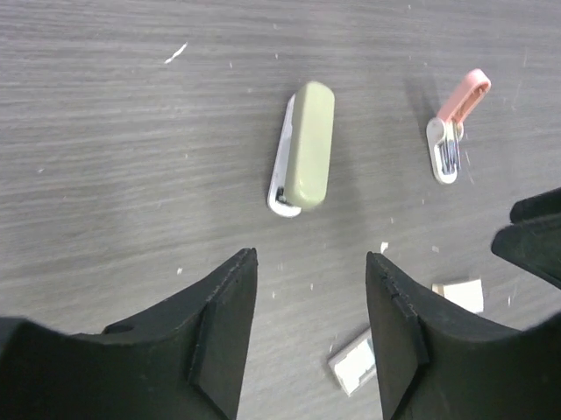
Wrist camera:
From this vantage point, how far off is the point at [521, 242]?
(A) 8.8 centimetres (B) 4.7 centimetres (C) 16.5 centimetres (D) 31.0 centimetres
(C) 16.5 centimetres
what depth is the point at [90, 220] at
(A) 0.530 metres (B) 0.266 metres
(B) 0.266 metres
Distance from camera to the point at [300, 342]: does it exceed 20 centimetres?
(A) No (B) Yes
(B) Yes
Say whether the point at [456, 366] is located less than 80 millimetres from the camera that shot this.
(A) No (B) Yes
(B) Yes
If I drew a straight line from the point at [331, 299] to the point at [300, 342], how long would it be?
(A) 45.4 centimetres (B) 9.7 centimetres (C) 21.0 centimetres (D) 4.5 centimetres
(D) 4.5 centimetres
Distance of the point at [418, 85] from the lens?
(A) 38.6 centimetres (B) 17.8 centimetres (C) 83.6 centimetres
(A) 38.6 centimetres
